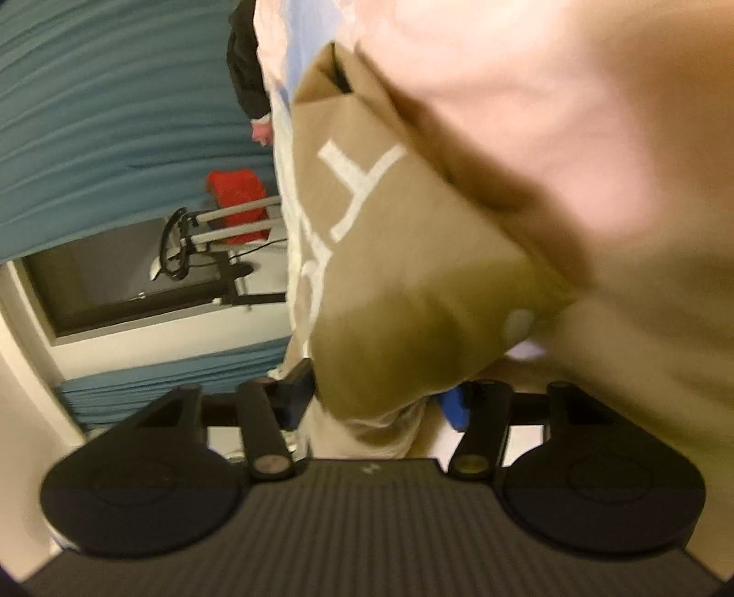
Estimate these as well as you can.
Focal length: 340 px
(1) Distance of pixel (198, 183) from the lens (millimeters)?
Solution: approx. 1421 millimeters
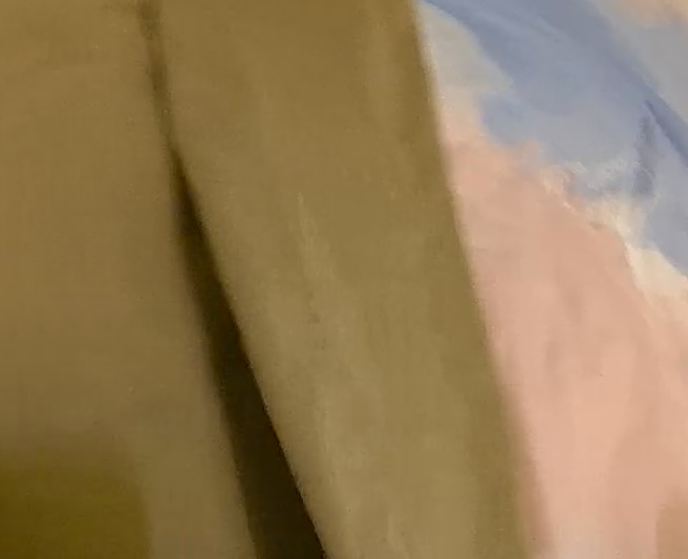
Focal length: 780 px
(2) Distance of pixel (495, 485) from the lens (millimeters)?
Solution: approx. 247 millimeters
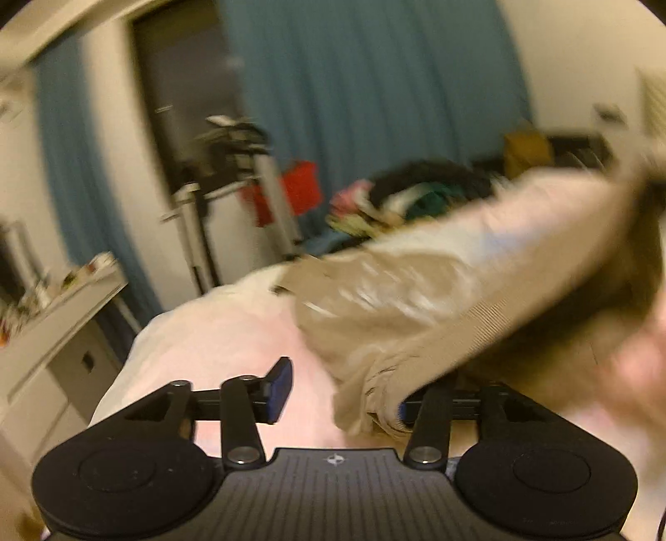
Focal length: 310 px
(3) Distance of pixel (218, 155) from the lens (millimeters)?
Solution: approx. 1619 millimeters
